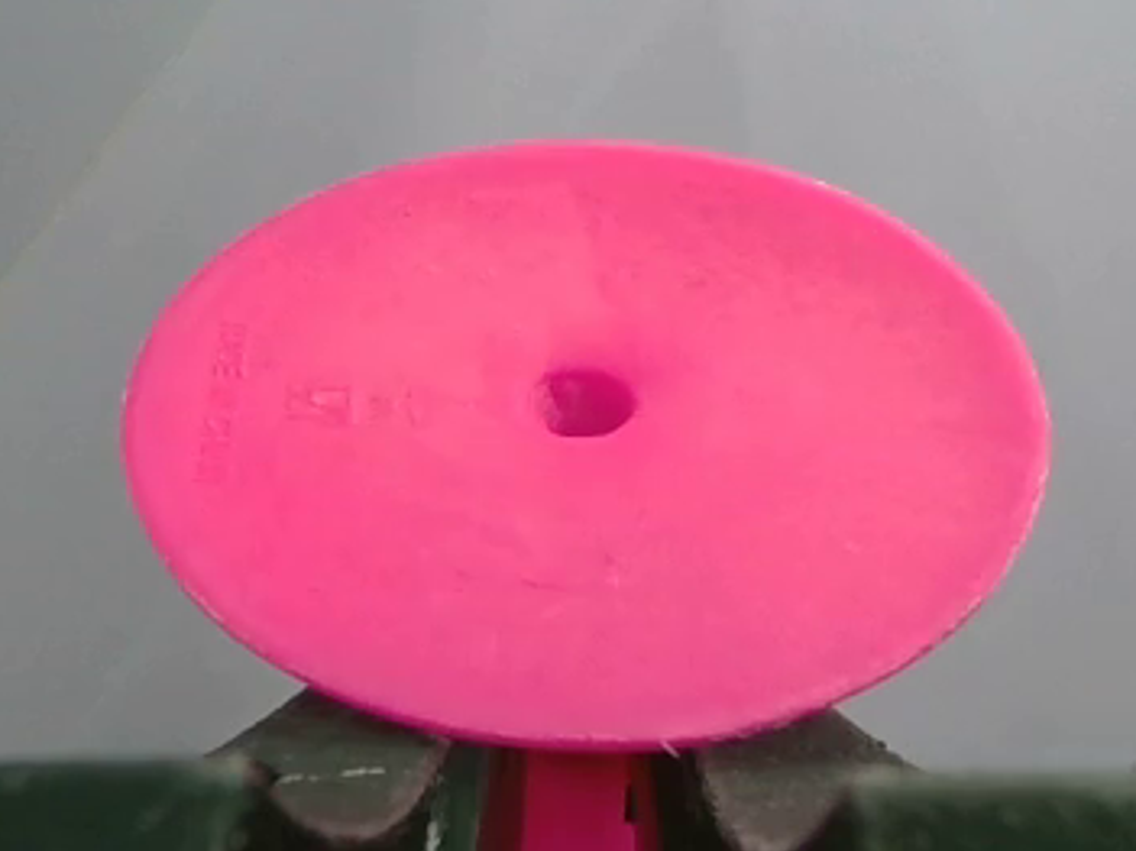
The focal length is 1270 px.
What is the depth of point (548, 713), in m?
0.085
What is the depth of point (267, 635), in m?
0.089
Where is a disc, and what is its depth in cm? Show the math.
Position in the image: (613, 448)
Edge pixels: (124, 446), (1046, 446)
Size in pixels = 1046 - 124 = 922 px
Actual size: about 7.2 cm
Depth = focal length * actual size / size in pixels = 1270 * 7.2 / 922 = 9.9 cm
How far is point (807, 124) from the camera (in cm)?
64.6
